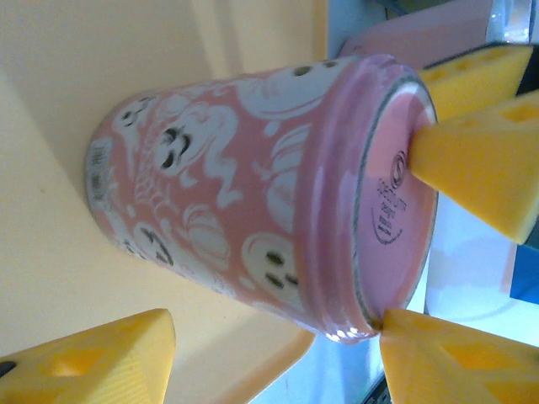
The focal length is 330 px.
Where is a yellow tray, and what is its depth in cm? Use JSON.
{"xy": [76, 56], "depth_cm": 12.9}
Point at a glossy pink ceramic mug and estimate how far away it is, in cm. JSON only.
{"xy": [264, 185], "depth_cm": 7.7}
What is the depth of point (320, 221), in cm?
7.1
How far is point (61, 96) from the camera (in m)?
0.13
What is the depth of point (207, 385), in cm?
20.5
